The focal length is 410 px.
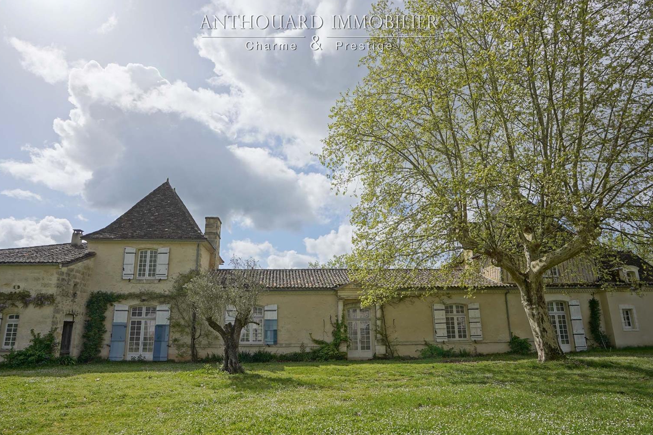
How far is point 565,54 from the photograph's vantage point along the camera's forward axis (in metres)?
11.3

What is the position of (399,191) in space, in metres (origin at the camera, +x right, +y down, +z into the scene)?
(2.16, -0.77, 12.33)

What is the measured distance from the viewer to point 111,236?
57.4 ft

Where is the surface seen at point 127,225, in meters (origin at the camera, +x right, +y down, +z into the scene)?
(-8.88, 0.36, 18.22)

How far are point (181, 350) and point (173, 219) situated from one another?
5.85m

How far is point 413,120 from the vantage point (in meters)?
12.7

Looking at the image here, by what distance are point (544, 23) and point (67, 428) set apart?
13531mm

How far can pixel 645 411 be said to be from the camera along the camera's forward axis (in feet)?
21.3

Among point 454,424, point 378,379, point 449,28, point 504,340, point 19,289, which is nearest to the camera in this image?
point 454,424

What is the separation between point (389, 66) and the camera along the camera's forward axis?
12.7 m

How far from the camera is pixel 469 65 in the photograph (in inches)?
477

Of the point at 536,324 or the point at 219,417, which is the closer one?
the point at 219,417

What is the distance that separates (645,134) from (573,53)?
106 inches

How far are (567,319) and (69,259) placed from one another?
71.2ft

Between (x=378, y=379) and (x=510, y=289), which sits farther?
(x=510, y=289)

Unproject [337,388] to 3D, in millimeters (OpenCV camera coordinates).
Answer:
(236, 3873, 9184)

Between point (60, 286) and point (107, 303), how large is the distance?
6.82 ft

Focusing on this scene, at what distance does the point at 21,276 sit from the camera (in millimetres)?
15097

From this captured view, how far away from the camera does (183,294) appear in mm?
16930

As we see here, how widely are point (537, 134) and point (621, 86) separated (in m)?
2.16

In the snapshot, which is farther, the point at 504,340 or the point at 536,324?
the point at 504,340

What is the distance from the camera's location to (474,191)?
35.1 feet

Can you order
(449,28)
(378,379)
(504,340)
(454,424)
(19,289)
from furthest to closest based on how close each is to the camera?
(504,340) → (19,289) → (449,28) → (378,379) → (454,424)
